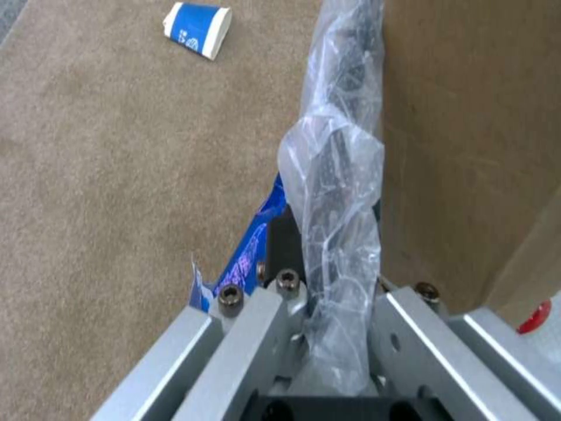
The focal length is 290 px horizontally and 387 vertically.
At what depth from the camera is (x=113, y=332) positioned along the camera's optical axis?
0.39 meters

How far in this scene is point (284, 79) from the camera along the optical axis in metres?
0.57

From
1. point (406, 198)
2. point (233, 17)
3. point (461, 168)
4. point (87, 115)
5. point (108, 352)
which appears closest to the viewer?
point (461, 168)

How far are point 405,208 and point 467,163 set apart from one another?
3.5 cm

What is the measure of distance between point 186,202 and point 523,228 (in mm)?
443

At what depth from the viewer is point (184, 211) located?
459 millimetres

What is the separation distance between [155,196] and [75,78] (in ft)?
0.86

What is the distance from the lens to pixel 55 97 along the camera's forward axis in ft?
1.70

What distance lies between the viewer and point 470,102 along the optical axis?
0.08 meters

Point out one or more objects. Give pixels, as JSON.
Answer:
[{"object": "plastic bag", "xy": [333, 175]}]

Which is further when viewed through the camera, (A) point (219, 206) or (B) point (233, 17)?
(B) point (233, 17)

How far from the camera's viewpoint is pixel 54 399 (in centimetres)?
36.0

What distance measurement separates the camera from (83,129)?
1.635 feet

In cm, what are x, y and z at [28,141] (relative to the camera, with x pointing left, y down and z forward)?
(43.0, -9.2, 48.3)

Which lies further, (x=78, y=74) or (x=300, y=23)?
(x=300, y=23)

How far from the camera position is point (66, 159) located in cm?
47.6

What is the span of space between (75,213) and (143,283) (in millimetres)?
147

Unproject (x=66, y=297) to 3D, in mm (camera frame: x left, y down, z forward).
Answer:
(304, 91, 402)
